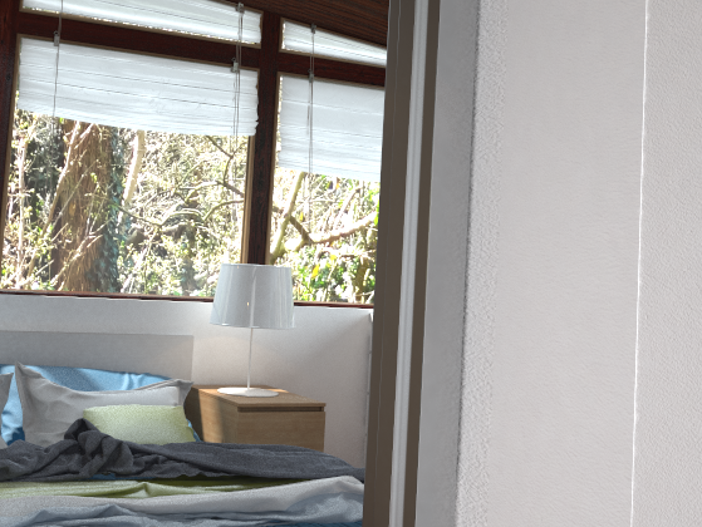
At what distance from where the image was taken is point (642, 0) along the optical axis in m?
0.92

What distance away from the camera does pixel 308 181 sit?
18.9 ft

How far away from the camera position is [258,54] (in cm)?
556

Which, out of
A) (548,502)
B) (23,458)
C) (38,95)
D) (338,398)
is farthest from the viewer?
(338,398)

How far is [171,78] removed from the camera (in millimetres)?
5303

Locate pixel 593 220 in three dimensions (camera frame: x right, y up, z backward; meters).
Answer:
(0.21, 0.04, -0.97)

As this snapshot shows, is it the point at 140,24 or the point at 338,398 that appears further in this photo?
the point at 338,398

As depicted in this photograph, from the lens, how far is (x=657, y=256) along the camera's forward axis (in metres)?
0.91

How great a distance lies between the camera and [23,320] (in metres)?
4.87

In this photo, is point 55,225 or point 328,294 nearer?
point 55,225

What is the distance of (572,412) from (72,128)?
14.6 ft

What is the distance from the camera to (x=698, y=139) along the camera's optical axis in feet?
2.86

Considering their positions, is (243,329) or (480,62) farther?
(243,329)

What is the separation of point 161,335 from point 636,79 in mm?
4418

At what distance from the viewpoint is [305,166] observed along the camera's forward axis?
18.7ft

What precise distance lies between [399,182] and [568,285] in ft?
0.72

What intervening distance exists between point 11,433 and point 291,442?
46.9 inches

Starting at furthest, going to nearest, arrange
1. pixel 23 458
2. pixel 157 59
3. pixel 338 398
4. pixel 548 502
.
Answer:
1. pixel 338 398
2. pixel 157 59
3. pixel 23 458
4. pixel 548 502

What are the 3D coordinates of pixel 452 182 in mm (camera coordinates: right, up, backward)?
(101, 82, -1102)

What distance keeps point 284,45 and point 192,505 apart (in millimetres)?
2912

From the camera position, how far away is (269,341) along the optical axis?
5.51 meters

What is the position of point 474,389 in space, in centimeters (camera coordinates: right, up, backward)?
(12, -12, -110)

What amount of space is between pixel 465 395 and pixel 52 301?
409 cm
